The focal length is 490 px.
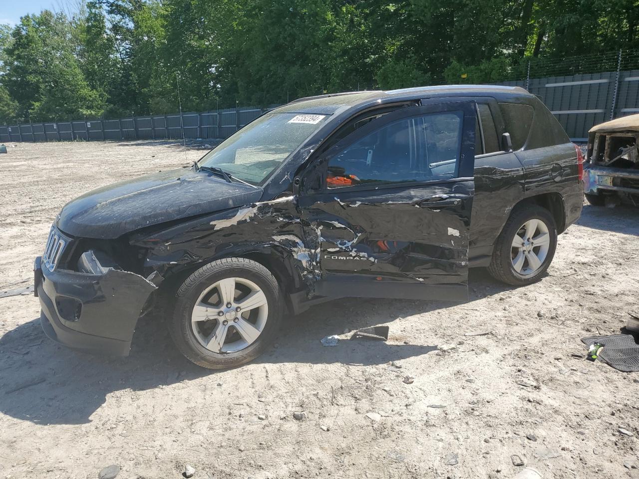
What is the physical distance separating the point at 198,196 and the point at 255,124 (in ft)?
5.17

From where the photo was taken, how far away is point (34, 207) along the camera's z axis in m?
9.93

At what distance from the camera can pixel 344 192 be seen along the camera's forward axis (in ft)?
12.0

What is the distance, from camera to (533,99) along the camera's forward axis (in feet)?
16.4

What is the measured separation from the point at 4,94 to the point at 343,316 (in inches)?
3142

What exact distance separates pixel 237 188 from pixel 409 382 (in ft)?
5.99

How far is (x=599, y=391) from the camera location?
319 cm

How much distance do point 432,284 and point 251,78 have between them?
38.7 metres

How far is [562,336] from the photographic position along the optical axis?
13.0 ft

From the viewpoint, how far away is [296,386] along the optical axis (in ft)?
11.0

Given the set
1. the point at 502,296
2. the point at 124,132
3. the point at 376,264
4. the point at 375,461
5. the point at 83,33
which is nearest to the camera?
the point at 375,461

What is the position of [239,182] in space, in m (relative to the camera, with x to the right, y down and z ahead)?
(-0.60, -0.43, 3.68)

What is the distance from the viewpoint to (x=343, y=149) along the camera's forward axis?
3.69 meters

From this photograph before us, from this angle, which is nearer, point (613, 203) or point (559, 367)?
point (559, 367)

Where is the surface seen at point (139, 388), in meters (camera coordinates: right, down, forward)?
(-1.24, 1.02, 3.35)

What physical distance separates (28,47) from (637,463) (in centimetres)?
7665

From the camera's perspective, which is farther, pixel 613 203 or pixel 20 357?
pixel 613 203

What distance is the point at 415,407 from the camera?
10.1 ft

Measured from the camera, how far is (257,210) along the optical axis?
11.2 ft

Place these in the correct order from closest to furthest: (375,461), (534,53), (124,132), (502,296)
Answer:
(375,461) → (502,296) → (534,53) → (124,132)

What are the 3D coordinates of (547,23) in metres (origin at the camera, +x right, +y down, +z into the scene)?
(9.77, -9.28, 20.94)

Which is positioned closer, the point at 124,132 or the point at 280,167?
the point at 280,167

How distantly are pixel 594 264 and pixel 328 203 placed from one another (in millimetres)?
3778
